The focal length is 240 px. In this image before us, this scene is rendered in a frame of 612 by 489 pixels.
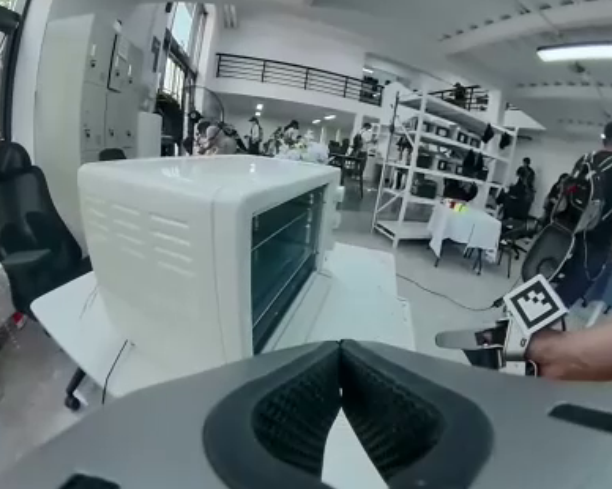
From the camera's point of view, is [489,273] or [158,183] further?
[489,273]

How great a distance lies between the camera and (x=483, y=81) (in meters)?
2.652

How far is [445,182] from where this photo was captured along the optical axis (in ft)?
9.724

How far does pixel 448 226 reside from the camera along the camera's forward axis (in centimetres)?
223.3

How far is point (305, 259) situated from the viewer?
503 millimetres

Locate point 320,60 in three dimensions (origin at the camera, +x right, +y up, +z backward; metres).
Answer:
(0.283, 5.123, -5.580)

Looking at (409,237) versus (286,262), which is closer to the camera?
(286,262)

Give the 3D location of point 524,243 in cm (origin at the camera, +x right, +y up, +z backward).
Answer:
(361.8, -3.6, -300.1)

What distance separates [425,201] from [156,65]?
165.90 inches

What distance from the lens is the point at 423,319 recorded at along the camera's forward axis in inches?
63.00

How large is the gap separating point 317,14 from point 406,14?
3.475ft

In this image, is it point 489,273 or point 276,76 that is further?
point 276,76

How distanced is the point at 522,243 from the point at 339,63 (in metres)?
6.301

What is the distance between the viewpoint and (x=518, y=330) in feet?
0.742

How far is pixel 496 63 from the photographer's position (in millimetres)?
2314

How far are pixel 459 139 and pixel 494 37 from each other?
4.621 ft

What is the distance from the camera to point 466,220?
2136 millimetres

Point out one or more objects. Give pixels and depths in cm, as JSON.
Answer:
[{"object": "oven", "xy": [193, 257], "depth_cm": 19.8}]
